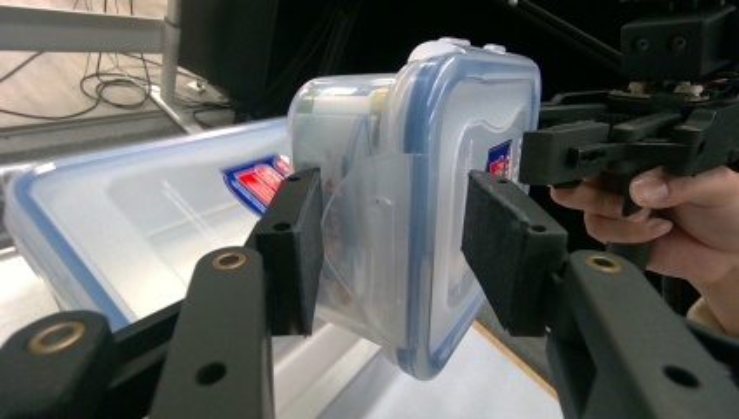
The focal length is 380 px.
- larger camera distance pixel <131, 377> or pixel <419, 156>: Pixel <419, 156>
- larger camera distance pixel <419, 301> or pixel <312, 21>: Pixel <312, 21>
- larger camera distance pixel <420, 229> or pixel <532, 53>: Pixel <532, 53>
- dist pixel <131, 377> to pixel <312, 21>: 1.666 metres
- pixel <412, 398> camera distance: 0.445 metres
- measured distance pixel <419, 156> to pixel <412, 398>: 0.422 metres
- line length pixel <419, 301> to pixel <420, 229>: 0.025 metres
